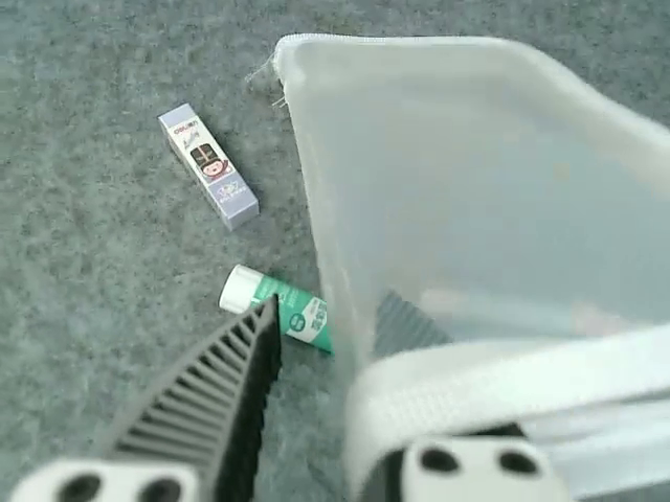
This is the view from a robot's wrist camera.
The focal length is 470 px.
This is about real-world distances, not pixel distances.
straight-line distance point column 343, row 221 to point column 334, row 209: 6mm
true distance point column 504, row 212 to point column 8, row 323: 213mm
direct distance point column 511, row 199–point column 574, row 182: 31mm
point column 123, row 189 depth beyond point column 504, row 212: 34mm
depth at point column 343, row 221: 184mm
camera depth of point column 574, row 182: 205mm
